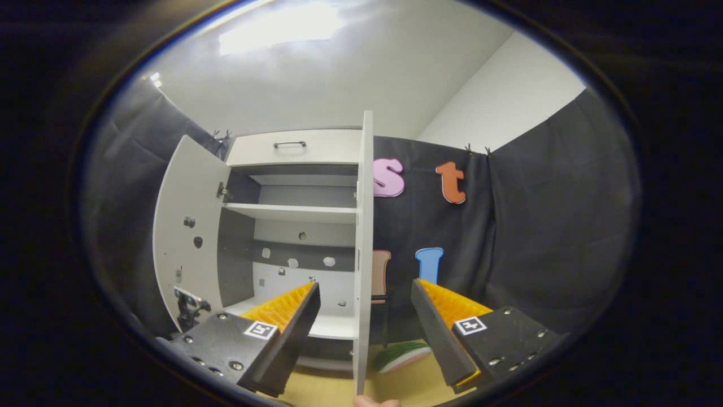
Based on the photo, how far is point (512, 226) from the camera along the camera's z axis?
71.0 cm

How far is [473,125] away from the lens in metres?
1.15

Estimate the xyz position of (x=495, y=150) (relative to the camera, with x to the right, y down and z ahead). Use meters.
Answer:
(0.829, -0.402, 0.864)

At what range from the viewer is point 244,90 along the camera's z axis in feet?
3.77

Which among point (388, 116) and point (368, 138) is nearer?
point (368, 138)

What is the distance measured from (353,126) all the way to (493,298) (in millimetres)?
1180

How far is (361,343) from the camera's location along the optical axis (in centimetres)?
20.0

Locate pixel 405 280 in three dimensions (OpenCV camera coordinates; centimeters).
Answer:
(21.0, 40.4, 80.0)

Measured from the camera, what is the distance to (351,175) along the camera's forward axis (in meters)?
0.61

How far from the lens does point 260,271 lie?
699 mm

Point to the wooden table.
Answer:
(395,380)

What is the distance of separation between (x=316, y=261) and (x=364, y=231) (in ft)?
1.94

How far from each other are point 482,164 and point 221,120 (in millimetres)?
2670

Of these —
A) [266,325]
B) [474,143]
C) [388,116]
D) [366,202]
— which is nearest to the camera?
[266,325]

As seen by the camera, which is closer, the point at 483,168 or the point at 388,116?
the point at 483,168

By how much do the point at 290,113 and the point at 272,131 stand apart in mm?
1507

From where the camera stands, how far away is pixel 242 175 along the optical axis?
0.58 metres

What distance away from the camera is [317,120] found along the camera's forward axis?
1.85 meters
